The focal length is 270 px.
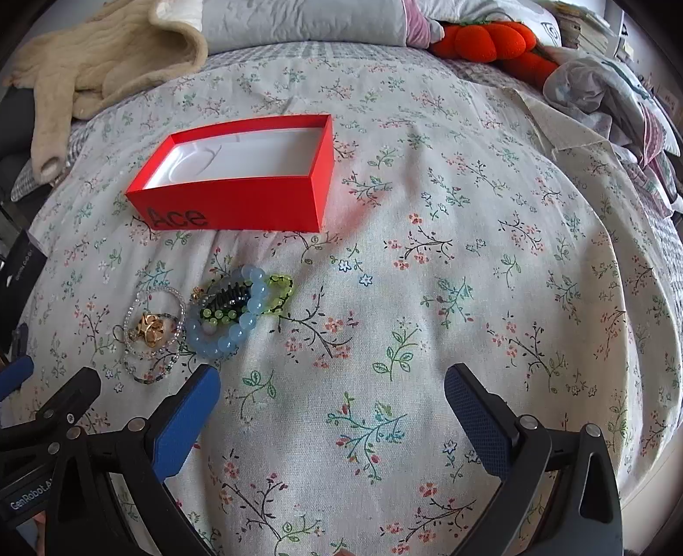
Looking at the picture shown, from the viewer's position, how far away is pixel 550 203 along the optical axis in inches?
9.37

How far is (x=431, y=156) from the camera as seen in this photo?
10.20 inches

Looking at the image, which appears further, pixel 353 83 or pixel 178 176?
pixel 353 83

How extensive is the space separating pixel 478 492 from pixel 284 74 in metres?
0.587

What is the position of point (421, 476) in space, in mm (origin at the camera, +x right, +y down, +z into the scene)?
(48, 115, 120)

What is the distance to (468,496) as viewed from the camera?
110 millimetres

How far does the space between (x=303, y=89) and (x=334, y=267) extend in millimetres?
366

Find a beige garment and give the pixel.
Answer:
(95, 70)

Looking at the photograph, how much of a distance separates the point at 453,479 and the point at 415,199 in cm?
21.8

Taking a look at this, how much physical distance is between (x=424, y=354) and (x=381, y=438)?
0.060 m

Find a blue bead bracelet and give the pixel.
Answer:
[232,335]

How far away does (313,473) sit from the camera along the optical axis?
0.118 metres

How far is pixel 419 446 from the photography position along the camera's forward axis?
130 mm

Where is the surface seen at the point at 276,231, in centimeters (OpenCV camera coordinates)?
(-5.3, -3.8, 21.3)

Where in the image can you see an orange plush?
(495, 42)

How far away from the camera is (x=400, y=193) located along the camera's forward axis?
229 mm

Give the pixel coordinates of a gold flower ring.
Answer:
(148, 330)

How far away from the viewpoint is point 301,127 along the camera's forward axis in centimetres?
21.5

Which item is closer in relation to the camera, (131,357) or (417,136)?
(131,357)

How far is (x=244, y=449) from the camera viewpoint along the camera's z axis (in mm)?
121

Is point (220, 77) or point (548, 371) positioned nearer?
point (548, 371)
